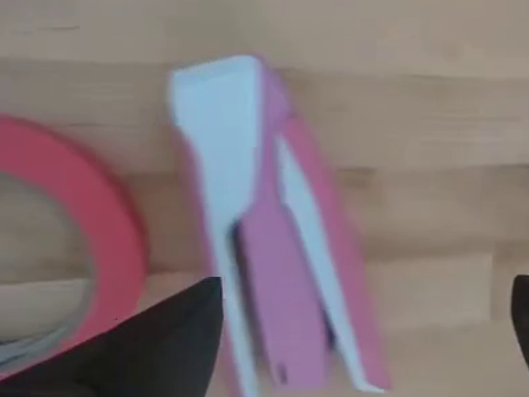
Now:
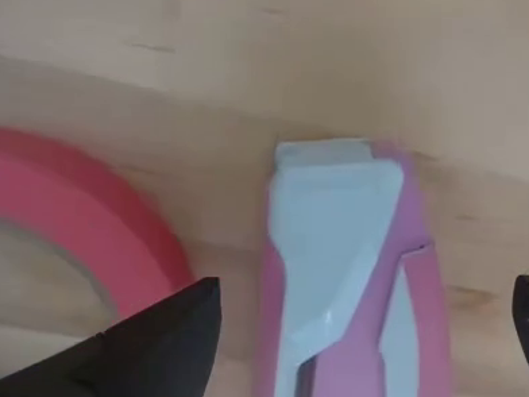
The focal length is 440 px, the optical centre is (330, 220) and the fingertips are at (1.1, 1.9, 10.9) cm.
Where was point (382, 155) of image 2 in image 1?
[241, 57]
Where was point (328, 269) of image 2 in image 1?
[226, 143]
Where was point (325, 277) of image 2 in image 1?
[226, 150]
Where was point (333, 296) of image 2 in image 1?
[236, 162]
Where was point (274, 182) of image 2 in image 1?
[172, 93]
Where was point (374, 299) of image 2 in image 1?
[266, 163]
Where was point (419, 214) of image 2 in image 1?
[280, 94]
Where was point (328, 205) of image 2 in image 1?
[212, 95]
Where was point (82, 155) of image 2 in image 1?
[29, 121]
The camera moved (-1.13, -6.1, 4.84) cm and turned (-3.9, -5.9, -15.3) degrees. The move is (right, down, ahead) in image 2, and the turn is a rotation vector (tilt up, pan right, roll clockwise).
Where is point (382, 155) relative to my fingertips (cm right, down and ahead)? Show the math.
Match in image 1: (241, 57)
Lens distortion: small
With the camera's turn undone = (241, 57) rotated by (3.9, 5.9, 15.3) degrees = (336, 12)
Parallax in y = 12 - 155 = -143 px
Pixels from centre = 12 - 220 = -208 px
Depth = (focal length · move down - pixels from centre · move ahead) / parallax = (440 · (-6.1) - (-208) · 4.84) / (-143) = (-2684 - (-1006.72)) / (-143) = -1677.28 / (-143) = 11.7 cm
Right of the camera = (x - centre x) · depth / focal length = (382 - 330) · 11.7 / 440 = 1.4 cm
Down from the camera = (y - centre y) · depth / focal length = (155 - 220) · 11.7 / 440 = -1.7 cm
Offset = (right, down, depth) - fingertips = (1.4, -1.7, 11.7) - (1.1, 1.9, 10.9) = (0.3, -3.6, 0.8) cm
If I closed now, would that point be between the fingertips? no
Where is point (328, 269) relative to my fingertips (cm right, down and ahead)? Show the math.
Match in image 1: (226, 143)
Lens distortion: small
With the camera's turn undone = (226, 143) rotated by (3.9, 5.9, 15.3) degrees = (299, 95)
Parallax in y = 95 - 269 = -174 px
Pixels from centre = 95 - 220 = -125 px
Depth = (focal length · move down - pixels from centre · move ahead) / parallax = (440 · (-6.1) - (-125) · 4.84) / (-174) = (-2684 - (-605)) / (-174) = -2079 / (-174) = 11.9 cm
Right of the camera = (x - centre x) · depth / focal length = (328 - 330) · 11.9 / 440 = -0.1 cm
Down from the camera = (y - centre y) · depth / focal length = (269 - 220) · 11.9 / 440 = 1.3 cm
Offset = (right, down, depth) - fingertips = (-0.1, 1.3, 11.9) - (1.1, 1.9, 10.9) = (-1.2, -0.6, 1.0) cm
If I closed now, would that point be between the fingertips? maybe
